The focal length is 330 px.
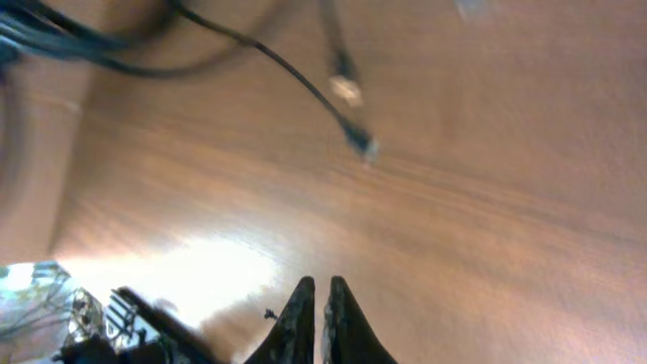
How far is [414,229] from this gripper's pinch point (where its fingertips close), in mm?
291

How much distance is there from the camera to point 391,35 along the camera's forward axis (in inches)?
15.98

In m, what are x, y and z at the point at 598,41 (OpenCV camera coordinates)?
(0.255, -0.127, 0.299)

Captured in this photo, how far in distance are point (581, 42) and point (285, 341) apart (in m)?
0.38

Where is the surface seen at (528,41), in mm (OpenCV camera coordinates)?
(209, -140, 328)

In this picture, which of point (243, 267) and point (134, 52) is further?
point (134, 52)

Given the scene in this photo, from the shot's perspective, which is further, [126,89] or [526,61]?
[126,89]

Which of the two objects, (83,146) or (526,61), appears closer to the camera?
(526,61)

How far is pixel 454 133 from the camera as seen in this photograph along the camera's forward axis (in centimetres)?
35.5

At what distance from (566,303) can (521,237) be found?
0.217 feet

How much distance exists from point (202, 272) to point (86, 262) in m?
0.39

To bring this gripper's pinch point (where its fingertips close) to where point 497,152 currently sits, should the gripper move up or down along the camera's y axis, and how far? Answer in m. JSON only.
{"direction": "up", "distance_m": 0.064}

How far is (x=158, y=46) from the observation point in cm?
67.4

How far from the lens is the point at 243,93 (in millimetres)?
530

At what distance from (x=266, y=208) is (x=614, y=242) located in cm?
38.7

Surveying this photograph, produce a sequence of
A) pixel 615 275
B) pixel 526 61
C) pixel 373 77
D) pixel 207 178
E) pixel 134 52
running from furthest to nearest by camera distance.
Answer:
pixel 134 52 > pixel 207 178 > pixel 373 77 > pixel 526 61 > pixel 615 275

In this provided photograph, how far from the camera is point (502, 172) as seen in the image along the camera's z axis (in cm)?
32.7

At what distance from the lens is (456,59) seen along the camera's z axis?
363 millimetres

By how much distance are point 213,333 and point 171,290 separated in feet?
0.40

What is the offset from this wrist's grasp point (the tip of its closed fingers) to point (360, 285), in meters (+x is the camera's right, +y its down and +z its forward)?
(0.047, 0.091, 0.297)

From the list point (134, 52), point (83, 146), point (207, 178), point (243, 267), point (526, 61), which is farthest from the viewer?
point (83, 146)

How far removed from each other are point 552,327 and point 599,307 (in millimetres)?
41

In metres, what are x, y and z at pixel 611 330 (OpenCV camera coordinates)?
(0.244, 0.126, 0.274)

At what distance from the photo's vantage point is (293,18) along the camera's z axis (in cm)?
49.2

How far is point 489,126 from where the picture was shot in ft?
1.11

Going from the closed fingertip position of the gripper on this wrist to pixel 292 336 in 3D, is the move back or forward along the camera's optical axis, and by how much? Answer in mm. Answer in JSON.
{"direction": "back", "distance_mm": 32}

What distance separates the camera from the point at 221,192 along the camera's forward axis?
20.88 inches
